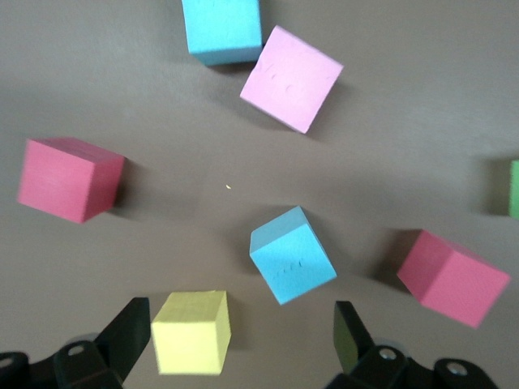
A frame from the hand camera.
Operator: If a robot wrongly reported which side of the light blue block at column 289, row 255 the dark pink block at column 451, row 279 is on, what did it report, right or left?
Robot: Left.
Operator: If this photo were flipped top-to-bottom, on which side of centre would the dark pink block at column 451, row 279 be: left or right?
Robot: Right.
